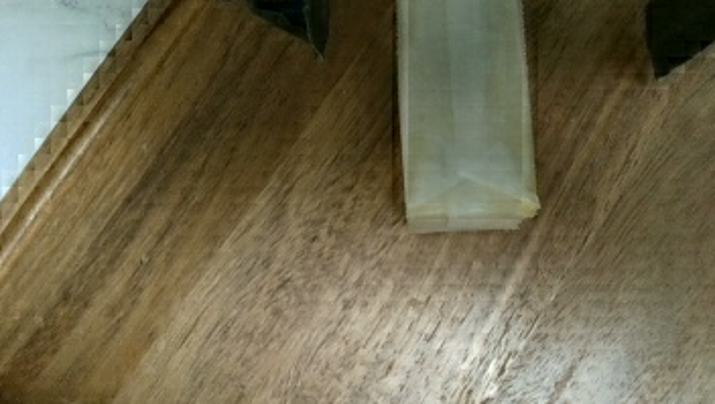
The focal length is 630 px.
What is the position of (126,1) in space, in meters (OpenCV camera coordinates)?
(-0.082, -0.072, 0.222)

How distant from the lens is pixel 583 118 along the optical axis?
182 mm

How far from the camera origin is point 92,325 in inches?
7.45

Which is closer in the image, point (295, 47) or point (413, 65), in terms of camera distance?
point (413, 65)

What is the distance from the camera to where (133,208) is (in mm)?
193

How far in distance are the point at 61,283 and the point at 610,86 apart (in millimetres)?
174

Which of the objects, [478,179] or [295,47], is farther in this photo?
[295,47]

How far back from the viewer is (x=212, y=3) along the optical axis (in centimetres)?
20.0

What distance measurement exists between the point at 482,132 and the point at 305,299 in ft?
0.231

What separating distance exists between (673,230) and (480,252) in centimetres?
5.3

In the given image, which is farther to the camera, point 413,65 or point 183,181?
point 183,181

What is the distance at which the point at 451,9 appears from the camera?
0.162 meters

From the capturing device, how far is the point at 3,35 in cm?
22.6

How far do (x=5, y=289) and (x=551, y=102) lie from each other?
0.572 feet

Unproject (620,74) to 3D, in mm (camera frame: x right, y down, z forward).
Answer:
(77, -37, 182)

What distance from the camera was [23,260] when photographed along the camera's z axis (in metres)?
0.195

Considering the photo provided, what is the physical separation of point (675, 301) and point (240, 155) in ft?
0.429

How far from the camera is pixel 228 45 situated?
197 millimetres

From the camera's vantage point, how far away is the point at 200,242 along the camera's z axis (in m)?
0.189

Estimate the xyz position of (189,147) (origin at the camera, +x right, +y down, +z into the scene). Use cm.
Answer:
(-5.2, -1.7, 19.4)

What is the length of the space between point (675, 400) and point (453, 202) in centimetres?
8.1
